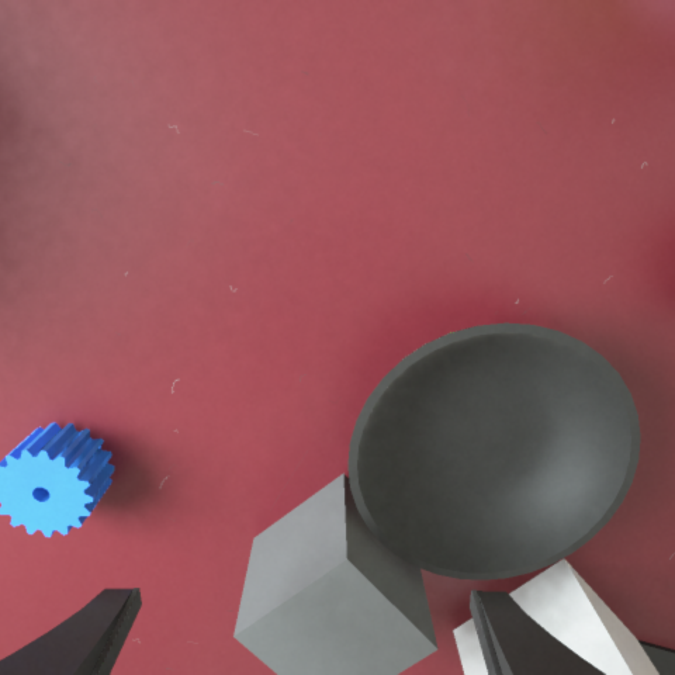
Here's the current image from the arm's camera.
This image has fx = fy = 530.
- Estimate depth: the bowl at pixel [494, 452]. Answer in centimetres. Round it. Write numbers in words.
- twenty centimetres
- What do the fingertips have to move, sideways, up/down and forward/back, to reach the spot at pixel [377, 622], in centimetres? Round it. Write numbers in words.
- two centimetres right, then four centimetres down, then three centimetres forward
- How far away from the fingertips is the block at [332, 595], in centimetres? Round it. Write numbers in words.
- four centimetres
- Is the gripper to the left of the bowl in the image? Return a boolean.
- true
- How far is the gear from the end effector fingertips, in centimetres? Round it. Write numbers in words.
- ten centimetres
